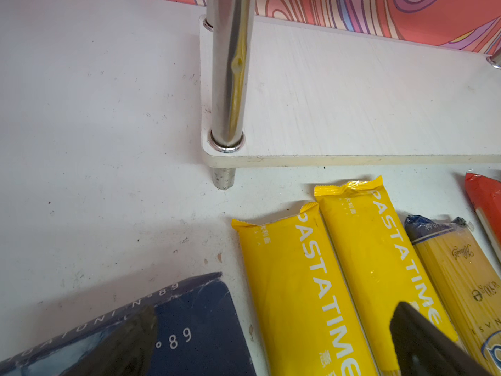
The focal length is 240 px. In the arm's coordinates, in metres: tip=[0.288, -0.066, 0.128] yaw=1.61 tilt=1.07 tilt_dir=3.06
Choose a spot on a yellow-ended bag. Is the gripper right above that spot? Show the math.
Yellow-ended bag: pixel (320, 360)
Spot straight below the gripper: (248, 332)
Error right in the image ≈ 0.059 m
Error up in the image ≈ -0.014 m
Image right, in the arm's axes = (cos(yaw), sin(yaw)) = (cos(1.61), sin(1.61)) = (-0.039, 0.999)
Image up, in the arm's axes = (-sin(yaw), cos(yaw)) = (-0.999, -0.039)
Move = error right · image right + error up · image up = 0.059 · (-0.039, 0.999) + (-0.014) · (-0.999, -0.039) = (0.012, 0.059) m
Goal = tip + move = (0.288, -0.066) + (0.012, 0.059) = (0.300, -0.007) m
Length of the move = √(0.012² + 0.059²) = 0.060 m
Lined up (within 0.02 m)? 0.060 ≥ 0.02, so no
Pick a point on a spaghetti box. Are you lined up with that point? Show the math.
Spaghetti box: pixel (200, 365)
Spot straight below the gripper: (248, 332)
Error right in the image ≈ -0.025 m
Error up in the image ≈ -0.015 m
Image right, in the arm's axes = (cos(yaw), sin(yaw)) = (cos(1.61), sin(1.61)) = (-0.039, 0.999)
Image up, in the arm's axes = (-sin(yaw), cos(yaw)) = (-0.999, -0.039)
Move = error right · image right + error up · image up = -0.025 · (-0.039, 0.999) + (-0.015) · (-0.999, -0.039) = (0.016, -0.024) m
Goal = tip + move = (0.288, -0.066) + (0.016, -0.024) = (0.304, -0.090) m
Length of the move = √(0.016² + (-0.024)²) = 0.029 m
Lined up (within 0.02 m)? 0.029 ≥ 0.02, so no
